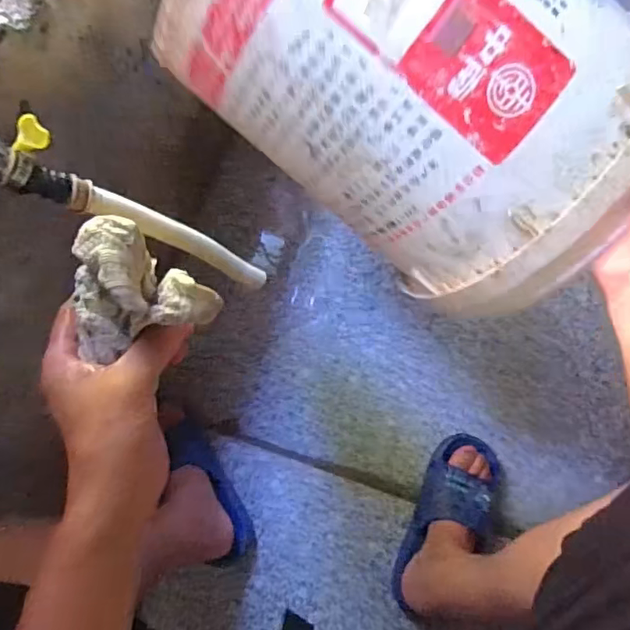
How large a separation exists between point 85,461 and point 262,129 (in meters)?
0.29

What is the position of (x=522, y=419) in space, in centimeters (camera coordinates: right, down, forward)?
(31.8, 16.2, 83.4)

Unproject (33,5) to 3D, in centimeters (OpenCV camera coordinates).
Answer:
(-23.8, -26.2, 46.5)

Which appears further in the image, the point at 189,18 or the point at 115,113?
the point at 115,113

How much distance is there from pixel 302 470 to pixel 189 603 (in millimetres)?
231

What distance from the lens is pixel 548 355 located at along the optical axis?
0.86 m

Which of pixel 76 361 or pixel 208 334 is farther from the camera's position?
pixel 208 334

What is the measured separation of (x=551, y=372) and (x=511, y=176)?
535mm

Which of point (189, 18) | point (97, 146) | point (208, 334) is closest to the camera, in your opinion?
point (189, 18)

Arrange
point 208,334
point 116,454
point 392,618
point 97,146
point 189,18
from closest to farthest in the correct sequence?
1. point 116,454
2. point 189,18
3. point 97,146
4. point 392,618
5. point 208,334

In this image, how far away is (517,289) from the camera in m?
0.45

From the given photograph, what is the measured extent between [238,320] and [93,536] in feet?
1.92

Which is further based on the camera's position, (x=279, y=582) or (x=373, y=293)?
(x=373, y=293)

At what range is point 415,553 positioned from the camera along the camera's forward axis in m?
0.72

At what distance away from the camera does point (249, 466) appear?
0.79 meters

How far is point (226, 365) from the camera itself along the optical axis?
0.85 m

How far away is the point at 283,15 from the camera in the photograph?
37.5 centimetres

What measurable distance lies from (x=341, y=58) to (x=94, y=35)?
317mm

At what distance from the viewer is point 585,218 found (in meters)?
0.41

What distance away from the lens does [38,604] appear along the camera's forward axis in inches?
11.40

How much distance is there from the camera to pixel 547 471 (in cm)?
81.4

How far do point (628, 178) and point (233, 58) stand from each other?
0.30 metres

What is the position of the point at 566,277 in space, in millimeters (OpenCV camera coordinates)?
(202, -30, 441)
